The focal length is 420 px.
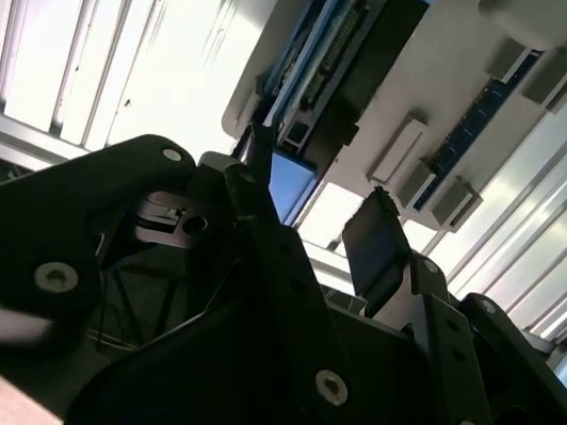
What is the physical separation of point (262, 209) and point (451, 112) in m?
0.25

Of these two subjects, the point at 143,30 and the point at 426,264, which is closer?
the point at 426,264

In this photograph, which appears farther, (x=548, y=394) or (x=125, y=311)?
(x=125, y=311)

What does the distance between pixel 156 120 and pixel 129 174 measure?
0.24 metres

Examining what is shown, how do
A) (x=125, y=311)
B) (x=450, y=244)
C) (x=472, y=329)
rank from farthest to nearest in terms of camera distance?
(x=125, y=311)
(x=450, y=244)
(x=472, y=329)

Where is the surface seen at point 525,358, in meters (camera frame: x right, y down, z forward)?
(0.057, 0.034, 0.099)

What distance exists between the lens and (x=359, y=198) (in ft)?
1.15

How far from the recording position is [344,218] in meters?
0.36

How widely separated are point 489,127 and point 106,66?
0.922ft

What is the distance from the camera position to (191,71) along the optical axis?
0.29 metres

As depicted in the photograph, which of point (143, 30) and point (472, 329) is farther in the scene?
point (143, 30)

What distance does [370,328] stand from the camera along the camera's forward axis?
0.09 m

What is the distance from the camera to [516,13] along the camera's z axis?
0.474ft

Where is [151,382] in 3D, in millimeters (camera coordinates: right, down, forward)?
(-19, 25, 62)

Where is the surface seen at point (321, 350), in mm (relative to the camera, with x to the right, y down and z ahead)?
(6, 22, 69)

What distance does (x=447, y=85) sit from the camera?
29.5cm

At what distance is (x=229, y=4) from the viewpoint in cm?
27.2

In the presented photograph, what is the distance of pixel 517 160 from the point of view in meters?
0.34

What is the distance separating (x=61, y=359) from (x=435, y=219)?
0.33m

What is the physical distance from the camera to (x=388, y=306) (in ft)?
0.38

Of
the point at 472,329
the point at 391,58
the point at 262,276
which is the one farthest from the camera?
the point at 391,58

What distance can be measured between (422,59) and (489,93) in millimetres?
53

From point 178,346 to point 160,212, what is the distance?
0.04 meters
